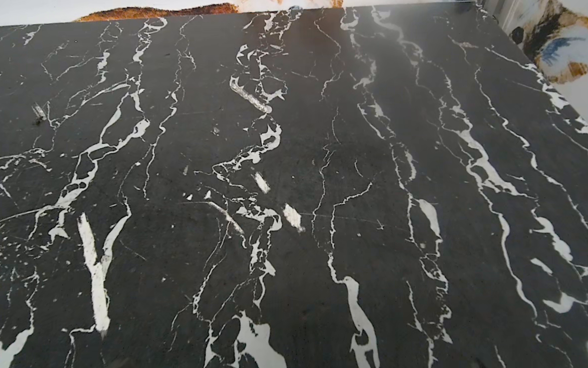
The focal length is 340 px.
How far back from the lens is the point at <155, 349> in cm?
In this image, the depth of the point at <155, 349> is roughly 16.8 cm.
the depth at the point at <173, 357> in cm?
The depth of the point at <173, 357> is 16.5 cm.
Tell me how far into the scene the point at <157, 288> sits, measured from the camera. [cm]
The estimated depth of the point at <157, 288> from the camera is 18.7 cm.
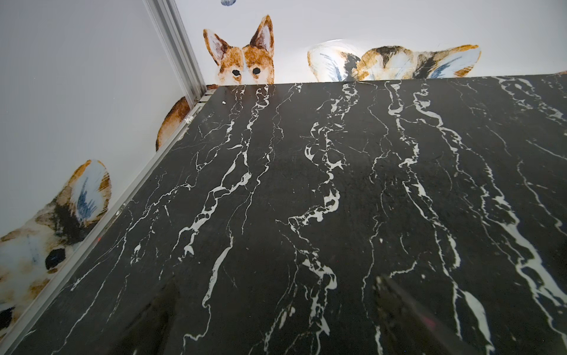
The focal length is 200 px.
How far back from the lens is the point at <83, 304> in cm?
In this image, the depth of the point at <83, 304> is roughly 17.2 cm.
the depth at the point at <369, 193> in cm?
The depth of the point at <369, 193> is 20.8 cm.
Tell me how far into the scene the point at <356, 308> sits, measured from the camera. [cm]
The estimated depth of the point at <356, 308> from the camera is 14.6 cm.
